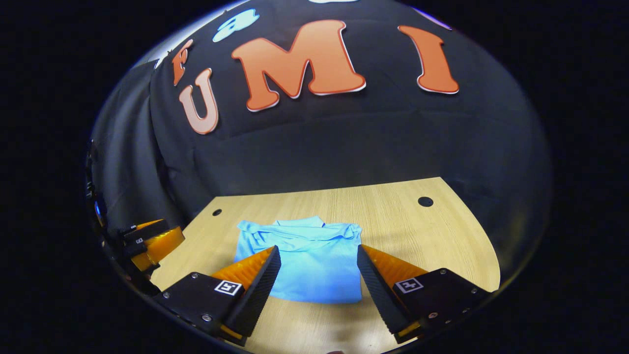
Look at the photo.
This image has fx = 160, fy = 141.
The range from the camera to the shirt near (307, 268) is 29.6 cm.
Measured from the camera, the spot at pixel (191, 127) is 47.4 cm away.
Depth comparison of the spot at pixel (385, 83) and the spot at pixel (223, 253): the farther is the spot at pixel (223, 253).
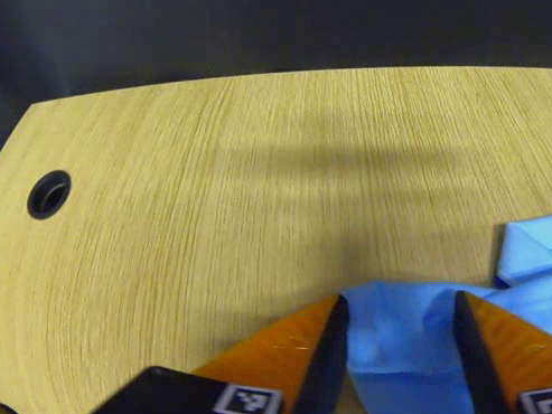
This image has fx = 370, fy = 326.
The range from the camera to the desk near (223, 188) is 24.0 cm.
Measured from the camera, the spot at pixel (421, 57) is 25.9 cm away.
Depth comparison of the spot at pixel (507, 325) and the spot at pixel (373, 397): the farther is the spot at pixel (373, 397).
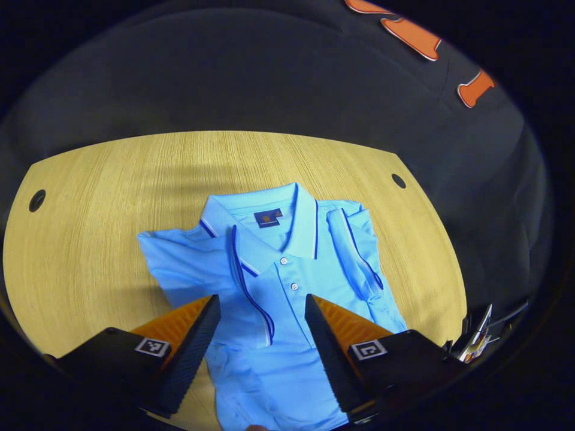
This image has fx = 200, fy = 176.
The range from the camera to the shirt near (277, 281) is 22.0 cm.
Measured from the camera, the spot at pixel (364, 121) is 36.9 cm away.
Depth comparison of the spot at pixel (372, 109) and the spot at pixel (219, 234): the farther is the spot at pixel (372, 109).
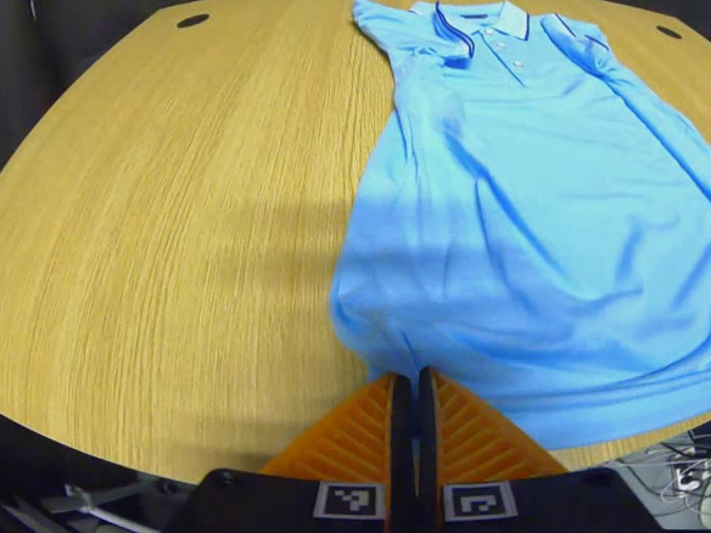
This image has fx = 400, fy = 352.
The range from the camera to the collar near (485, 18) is 39.3 cm.
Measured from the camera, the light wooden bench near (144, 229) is 25.0 cm away.
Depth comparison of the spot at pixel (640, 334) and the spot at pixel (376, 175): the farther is the spot at pixel (376, 175).
